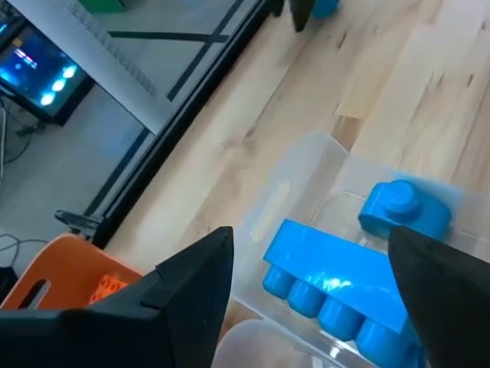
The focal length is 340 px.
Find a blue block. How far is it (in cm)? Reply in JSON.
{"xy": [399, 205], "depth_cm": 23.4}
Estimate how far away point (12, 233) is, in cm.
193.1
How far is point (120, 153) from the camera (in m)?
1.92
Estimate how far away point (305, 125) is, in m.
0.38
